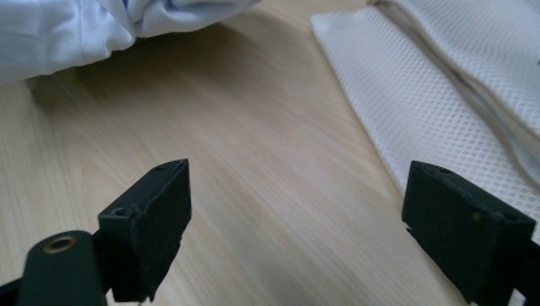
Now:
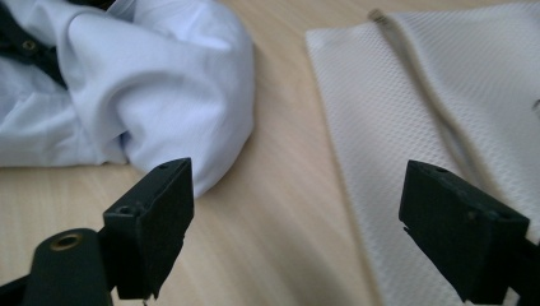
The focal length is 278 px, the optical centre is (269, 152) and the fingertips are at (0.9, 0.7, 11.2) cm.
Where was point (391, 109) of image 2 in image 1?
[406, 75]
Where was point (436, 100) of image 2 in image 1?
[449, 60]
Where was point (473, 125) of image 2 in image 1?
[491, 75]
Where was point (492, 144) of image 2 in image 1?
[515, 89]
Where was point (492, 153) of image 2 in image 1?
[516, 97]
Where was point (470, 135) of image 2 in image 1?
[490, 85]
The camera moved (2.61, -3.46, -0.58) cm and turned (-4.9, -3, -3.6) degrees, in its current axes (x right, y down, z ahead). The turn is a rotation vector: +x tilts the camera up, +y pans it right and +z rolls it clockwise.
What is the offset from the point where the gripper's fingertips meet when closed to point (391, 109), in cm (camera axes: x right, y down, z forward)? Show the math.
Match in image 1: (406, 75)
Lens distortion: small
With the camera's turn undone = (406, 75) rotated by (4.9, 3, 3.6) degrees = (434, 56)
Shift in y = 56 - 109 = -53 px
Pixels from centre = 56 - 152 = -96 px
Depth = (focal length * move down - pixels from centre * move ahead) / shift = (278 * (-3.46) - (-96) * (-0.58)) / (-53) = (-961.88 - 55.68) / (-53) = -1017.56 / (-53) = 19.2 cm
Right of the camera = (x - centre x) * depth / focal length = (391 - 269) * 19.2 / 278 = 8.4 cm
Down from the camera = (y - centre y) * depth / focal length = (109 - 152) * 19.2 / 278 = -3.0 cm
Offset = (right, down, depth) - fingertips = (8.4, -3.0, 19.2) - (0.9, 0.7, 11.2) = (7.5, -3.7, 8.0) cm
If I closed now, would that point be between the fingertips? no
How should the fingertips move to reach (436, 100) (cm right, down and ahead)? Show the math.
Match in image 1: (449, 60)
Lens distortion: small
With the camera's turn undone = (449, 60) rotated by (4.9, 3, 3.6) degrees = (483, 42)
Shift in y = 42 - 100 = -58 px
Pixels from centre = 42 - 152 = -110 px
Depth = (focal length * move down - pixels from centre * move ahead) / shift = (278 * (-3.46) - (-110) * (-0.58)) / (-58) = (-961.88 - 63.8) / (-58) = -1025.68 / (-58) = 17.7 cm
Right of the camera = (x - centre x) * depth / focal length = (436 - 269) * 17.7 / 278 = 10.6 cm
Down from the camera = (y - centre y) * depth / focal length = (100 - 152) * 17.7 / 278 = -3.3 cm
Offset = (right, down, depth) - fingertips = (10.6, -3.3, 17.7) - (0.9, 0.7, 11.2) = (9.7, -4.0, 6.5) cm
If I closed now, would that point be between the fingertips? no
